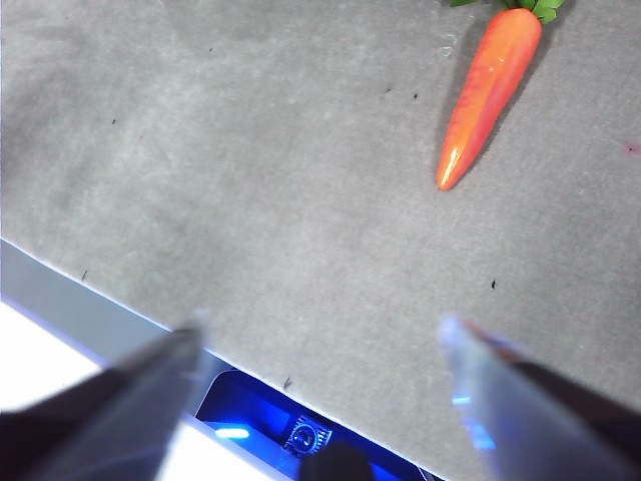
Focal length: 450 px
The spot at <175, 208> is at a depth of 0.40 metres.
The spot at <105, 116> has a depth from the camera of 0.46 metres.
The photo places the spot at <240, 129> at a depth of 0.41 metres.
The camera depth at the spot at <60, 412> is 0.08 metres.
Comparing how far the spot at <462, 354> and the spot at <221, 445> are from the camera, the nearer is the spot at <462, 354>.
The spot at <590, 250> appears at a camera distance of 0.30 metres.
